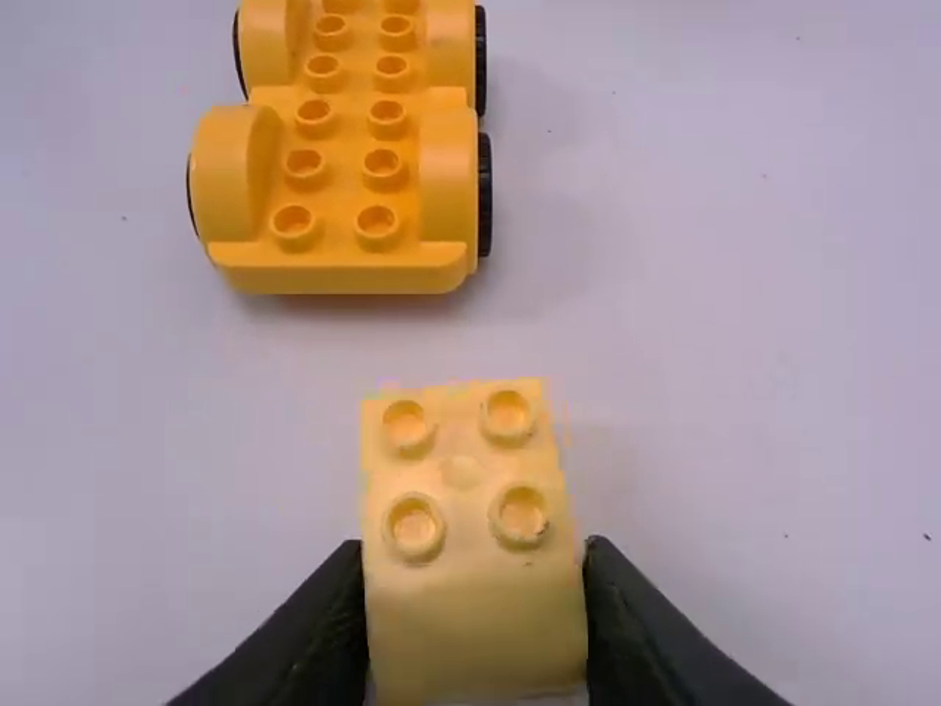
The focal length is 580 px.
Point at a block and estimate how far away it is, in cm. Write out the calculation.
Position in the image: (472, 550)
Edges: (363, 550), (575, 533)
Size in pixels = √((575 - 363)² + (550 - 533)²) = 213 px
True size ≈ 3.2 cm
Distance from the camera = focal length × true size / size in pixels = 580 × 3.2 / 213 = 8.7 cm
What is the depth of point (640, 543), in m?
0.107
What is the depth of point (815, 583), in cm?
10.4
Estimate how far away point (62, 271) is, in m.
0.134
